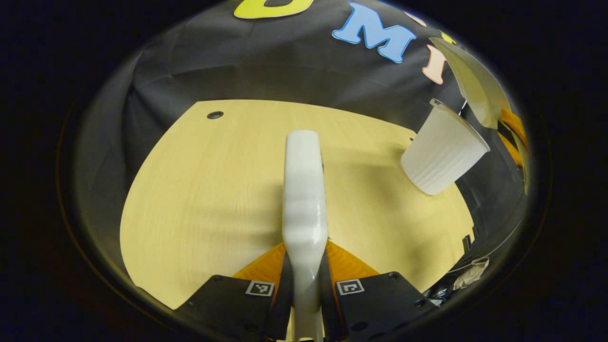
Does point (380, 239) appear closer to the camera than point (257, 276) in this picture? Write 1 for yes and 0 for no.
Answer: 0
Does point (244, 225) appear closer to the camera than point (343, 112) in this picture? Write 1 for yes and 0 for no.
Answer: 1
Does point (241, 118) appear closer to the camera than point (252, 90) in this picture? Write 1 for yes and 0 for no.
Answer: 1
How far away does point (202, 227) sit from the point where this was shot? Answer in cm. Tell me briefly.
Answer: Somewhere near 19.8 centimeters.
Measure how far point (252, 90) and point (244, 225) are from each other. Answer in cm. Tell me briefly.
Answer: Roughly 58.6 centimeters in a straight line.
